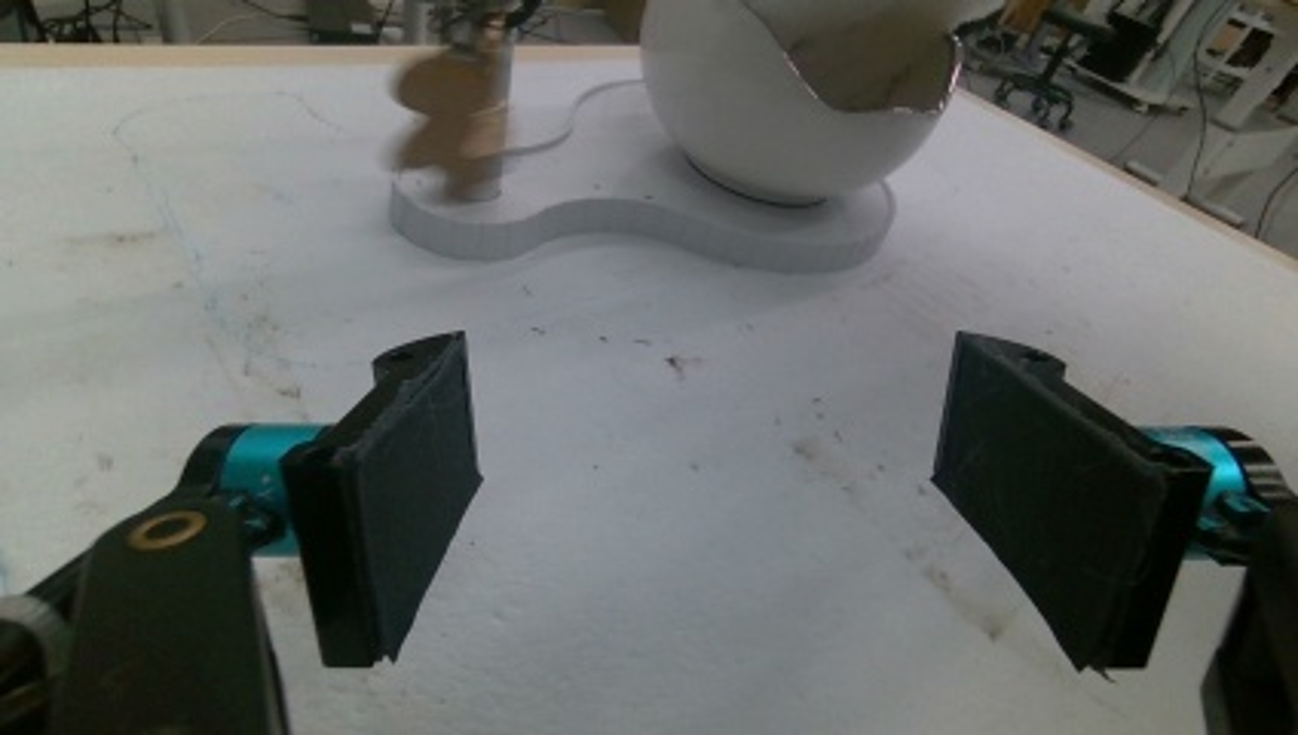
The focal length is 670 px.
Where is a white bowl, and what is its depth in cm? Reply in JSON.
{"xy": [794, 145], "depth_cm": 25.8}
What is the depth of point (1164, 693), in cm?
17.6
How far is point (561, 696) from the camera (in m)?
0.139
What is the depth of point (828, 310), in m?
0.275
